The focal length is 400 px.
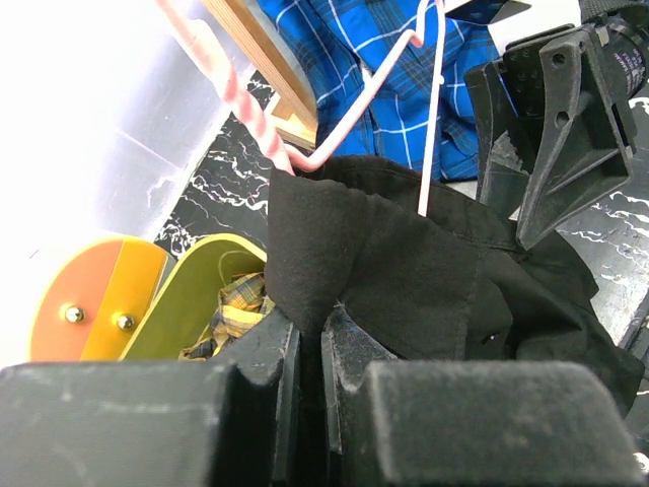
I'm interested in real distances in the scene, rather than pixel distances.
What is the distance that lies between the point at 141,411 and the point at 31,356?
0.544 m

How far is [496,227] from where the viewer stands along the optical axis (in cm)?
25.2

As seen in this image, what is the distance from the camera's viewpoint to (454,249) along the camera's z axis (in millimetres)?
173

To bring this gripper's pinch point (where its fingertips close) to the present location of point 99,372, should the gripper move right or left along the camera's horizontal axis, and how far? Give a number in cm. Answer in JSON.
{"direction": "left", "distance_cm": 1.7}

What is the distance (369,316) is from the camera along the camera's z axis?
0.148 metres

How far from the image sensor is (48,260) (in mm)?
482

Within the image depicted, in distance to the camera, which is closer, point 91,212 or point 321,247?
point 321,247

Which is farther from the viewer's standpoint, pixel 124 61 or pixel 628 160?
pixel 124 61

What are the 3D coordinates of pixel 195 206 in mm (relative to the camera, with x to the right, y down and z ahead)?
(-225, -73, 735)

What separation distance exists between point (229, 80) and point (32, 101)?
1.982 feet

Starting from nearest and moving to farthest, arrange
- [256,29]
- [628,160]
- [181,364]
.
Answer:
[181,364], [628,160], [256,29]

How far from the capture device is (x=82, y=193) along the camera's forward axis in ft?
2.096

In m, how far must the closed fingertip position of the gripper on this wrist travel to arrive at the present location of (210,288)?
0.430

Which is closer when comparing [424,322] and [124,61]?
[424,322]

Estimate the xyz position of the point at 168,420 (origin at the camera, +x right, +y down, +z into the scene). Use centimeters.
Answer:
(-1.2, 1.4, 3.2)

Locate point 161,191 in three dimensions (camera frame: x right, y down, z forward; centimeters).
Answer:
(-29.3, -10.4, 74.9)

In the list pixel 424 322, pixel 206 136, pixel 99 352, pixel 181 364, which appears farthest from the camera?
pixel 206 136

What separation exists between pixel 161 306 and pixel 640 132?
2.056 feet

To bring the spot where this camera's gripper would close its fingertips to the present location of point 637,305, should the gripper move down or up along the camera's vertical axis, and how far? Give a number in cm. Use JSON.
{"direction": "down", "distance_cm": 4.7}

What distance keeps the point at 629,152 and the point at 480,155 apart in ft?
0.292

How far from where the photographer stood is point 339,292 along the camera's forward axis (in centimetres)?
10.8

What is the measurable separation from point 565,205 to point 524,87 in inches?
3.22

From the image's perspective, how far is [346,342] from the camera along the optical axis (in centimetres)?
9.3

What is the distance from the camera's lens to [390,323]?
0.511 ft

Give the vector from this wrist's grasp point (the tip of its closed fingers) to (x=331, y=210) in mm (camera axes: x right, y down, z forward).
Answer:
(5, -28, -51)

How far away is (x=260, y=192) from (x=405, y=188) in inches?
20.00

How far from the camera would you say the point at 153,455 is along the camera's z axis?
0.030 metres
